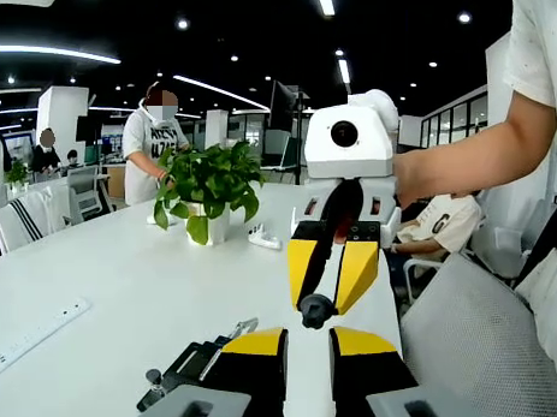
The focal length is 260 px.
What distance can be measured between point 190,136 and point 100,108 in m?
2.592

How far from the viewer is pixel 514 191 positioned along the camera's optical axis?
4.811 ft

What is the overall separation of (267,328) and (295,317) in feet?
0.187

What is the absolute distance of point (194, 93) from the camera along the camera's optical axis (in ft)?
17.896

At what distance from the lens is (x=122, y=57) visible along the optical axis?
3328 millimetres

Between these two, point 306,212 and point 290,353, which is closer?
point 306,212

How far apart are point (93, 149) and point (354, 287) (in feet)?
13.325

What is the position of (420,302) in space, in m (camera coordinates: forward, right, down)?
(0.363, 0.240, 0.160)

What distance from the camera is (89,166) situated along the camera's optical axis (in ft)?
7.957

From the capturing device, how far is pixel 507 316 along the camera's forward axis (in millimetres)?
185

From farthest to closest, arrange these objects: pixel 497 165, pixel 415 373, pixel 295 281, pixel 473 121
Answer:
pixel 473 121, pixel 415 373, pixel 497 165, pixel 295 281

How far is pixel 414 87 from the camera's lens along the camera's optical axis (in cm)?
431.2

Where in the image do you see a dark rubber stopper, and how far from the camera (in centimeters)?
(314, 311), 12.6 centimeters

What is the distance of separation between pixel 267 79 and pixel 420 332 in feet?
18.383

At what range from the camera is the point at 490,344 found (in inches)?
7.41

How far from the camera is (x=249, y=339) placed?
0.299ft

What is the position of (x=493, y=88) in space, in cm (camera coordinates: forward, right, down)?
(179.4, 229.9, -138.0)

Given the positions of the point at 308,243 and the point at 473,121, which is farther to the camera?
the point at 473,121
